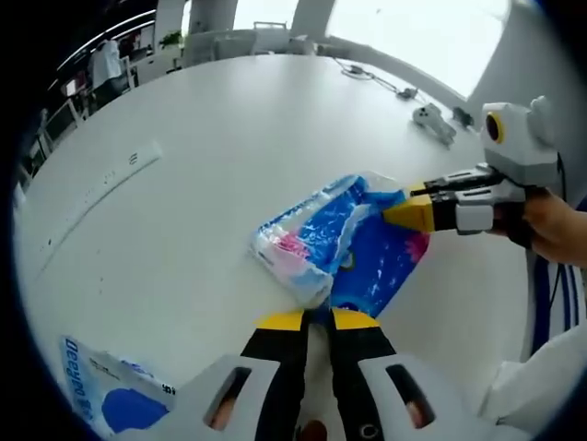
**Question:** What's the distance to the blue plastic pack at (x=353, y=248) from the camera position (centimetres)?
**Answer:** 14.4 centimetres

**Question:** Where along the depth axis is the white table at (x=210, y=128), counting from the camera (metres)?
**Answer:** 0.232 metres

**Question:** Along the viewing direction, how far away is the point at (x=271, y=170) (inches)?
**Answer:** 7.7 inches

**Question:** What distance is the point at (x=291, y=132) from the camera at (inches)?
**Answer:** 9.6 inches

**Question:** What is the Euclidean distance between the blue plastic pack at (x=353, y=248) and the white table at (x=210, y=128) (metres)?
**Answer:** 0.237 metres

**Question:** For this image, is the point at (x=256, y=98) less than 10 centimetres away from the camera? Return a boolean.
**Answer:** false

